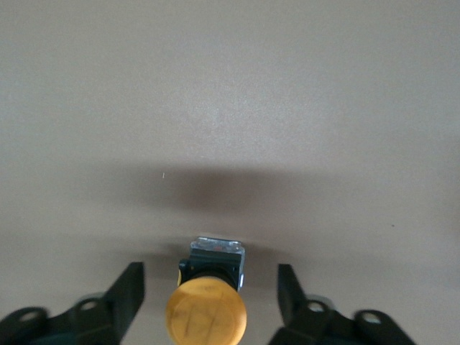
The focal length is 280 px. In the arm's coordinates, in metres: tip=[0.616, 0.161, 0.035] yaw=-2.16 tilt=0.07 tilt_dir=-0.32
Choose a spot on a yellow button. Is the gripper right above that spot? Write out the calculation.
Yellow button: pixel (206, 308)
Spot straight below the gripper: (213, 274)
Error right in the image ≈ 0.000 m
Error up in the image ≈ 0.000 m
Image right, in the arm's axes = (cos(yaw), sin(yaw)) = (cos(-2.16), sin(-2.16)) = (-0.556, -0.831)
Image up, in the arm's axes = (-sin(yaw), cos(yaw)) = (0.831, -0.556)
Move = error right * image right + error up * image up = 0.000 * (-0.556, -0.831) + 0.000 * (0.831, -0.556) = (0.000, 0.000) m
Goal = tip + move = (0.616, 0.161) + (0.000, 0.000) = (0.616, 0.161) m
Length of the move = sqrt(0.000^2 + 0.000^2) = 0.000 m
Lined up (within 0.02 m)? 0.000 < 0.02, so yes
